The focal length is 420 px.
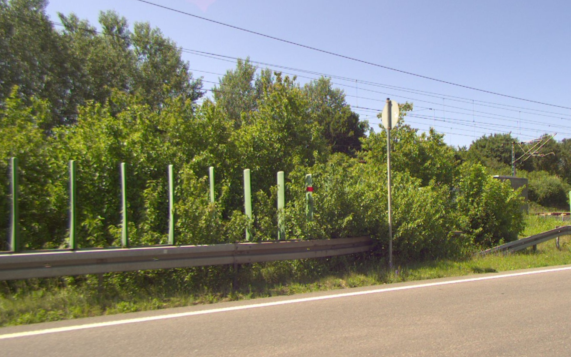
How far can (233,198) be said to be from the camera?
9502 millimetres

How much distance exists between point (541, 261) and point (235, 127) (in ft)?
25.6

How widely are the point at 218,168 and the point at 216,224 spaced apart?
307cm

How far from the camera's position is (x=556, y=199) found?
170 ft

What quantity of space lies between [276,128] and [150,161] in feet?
10.2

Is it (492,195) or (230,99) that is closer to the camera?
(492,195)

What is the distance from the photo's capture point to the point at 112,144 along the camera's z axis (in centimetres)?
867

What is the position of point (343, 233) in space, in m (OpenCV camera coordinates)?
(1.17, 1.05, 8.29)

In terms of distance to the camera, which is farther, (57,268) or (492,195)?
(492,195)

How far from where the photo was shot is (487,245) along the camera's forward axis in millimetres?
12065

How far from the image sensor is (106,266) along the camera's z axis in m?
6.04

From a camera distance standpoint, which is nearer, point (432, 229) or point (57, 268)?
point (57, 268)

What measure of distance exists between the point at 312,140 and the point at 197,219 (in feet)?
14.5

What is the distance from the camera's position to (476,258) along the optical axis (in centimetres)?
959

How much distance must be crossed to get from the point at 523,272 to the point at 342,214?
3729 millimetres

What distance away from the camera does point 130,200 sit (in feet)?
28.0

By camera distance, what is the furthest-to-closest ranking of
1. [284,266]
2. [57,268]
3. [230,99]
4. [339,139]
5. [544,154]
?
[544,154] > [339,139] > [230,99] > [284,266] > [57,268]

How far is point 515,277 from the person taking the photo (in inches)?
292

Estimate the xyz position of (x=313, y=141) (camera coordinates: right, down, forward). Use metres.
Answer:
(0.71, -0.88, 10.51)

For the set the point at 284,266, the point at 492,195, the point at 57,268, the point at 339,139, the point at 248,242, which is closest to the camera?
the point at 57,268

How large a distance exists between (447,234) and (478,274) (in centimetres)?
292

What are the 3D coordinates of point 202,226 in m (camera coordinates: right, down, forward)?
(-1.29, 0.73, 6.80)

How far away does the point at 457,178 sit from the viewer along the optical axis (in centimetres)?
1556
